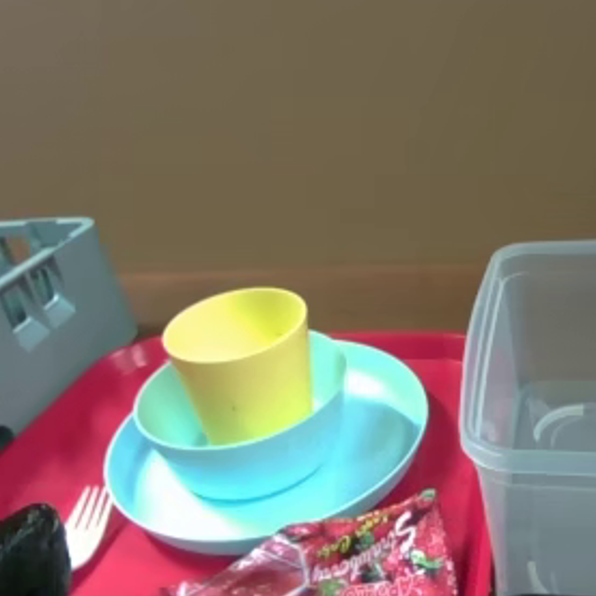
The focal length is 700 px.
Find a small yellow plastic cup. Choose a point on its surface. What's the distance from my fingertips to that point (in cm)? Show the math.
Where the fingertips would meet: at (400, 540), depth ≈ 9.5 cm
Small yellow plastic cup: at (233, 338), depth ≈ 37.3 cm
Ahead = object depth − fingertip depth = 37.3 − 9.5 = 27.8 cm
Right of the fingertips ≈ -9.0 cm
Down from the fingertips ≈ -0.6 cm
Distance = √(ahead² + right² + down²) = √(27.8² + (-9.0)² + (-0.6)²) = 29.2 cm
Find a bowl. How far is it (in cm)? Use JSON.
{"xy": [244, 470], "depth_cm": 34.5}
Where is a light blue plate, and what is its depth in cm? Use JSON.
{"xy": [209, 526], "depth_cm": 34.8}
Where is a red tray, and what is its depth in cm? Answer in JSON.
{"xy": [48, 465], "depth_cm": 41.9}
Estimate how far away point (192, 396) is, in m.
0.351
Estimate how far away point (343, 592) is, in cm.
30.1
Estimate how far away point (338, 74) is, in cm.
58.5
